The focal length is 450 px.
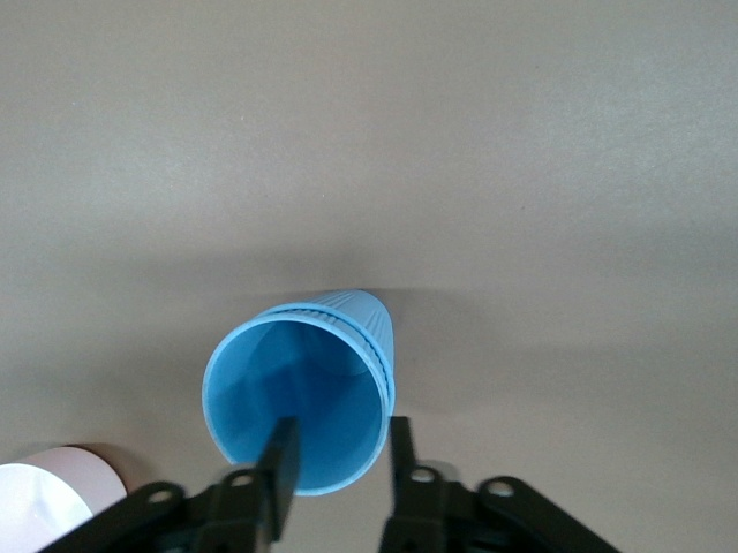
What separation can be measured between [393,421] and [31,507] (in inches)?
13.74

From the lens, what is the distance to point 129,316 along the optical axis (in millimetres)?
347

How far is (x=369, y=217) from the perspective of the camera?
302 mm

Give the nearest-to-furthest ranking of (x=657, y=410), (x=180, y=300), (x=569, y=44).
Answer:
(x=569, y=44) → (x=657, y=410) → (x=180, y=300)

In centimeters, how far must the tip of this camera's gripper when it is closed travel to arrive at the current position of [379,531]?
22.7

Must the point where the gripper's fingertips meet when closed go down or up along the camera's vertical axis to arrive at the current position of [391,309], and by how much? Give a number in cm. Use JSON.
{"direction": "up", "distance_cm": 3.8}

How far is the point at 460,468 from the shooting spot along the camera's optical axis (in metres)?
0.32

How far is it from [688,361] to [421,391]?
174 millimetres

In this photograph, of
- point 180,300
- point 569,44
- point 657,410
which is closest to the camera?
point 569,44

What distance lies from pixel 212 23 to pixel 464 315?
0.26 meters

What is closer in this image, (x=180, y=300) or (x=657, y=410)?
(x=657, y=410)

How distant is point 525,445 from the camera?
31.2 centimetres

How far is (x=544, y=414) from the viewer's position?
306mm

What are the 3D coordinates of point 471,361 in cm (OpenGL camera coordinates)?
(6.8, -5.7, -30.8)

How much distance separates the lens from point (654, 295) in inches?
11.05

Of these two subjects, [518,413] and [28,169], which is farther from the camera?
[28,169]

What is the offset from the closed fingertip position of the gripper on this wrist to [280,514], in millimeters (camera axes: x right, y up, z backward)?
(-16, -9, 35)

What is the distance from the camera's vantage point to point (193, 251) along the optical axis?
328 mm

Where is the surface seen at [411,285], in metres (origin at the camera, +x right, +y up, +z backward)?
(0.027, -0.005, -0.306)

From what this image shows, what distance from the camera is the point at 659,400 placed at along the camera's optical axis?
292mm

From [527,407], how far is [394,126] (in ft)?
0.69

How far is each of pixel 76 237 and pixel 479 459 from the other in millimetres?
346

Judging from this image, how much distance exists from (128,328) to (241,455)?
21.4 cm

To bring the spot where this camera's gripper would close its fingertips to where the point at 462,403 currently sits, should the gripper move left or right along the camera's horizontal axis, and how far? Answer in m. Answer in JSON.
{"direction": "right", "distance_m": 0.075}

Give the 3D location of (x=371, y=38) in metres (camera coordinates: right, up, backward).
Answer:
(0.000, 0.152, -0.281)

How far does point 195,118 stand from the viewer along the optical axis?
1.016 feet
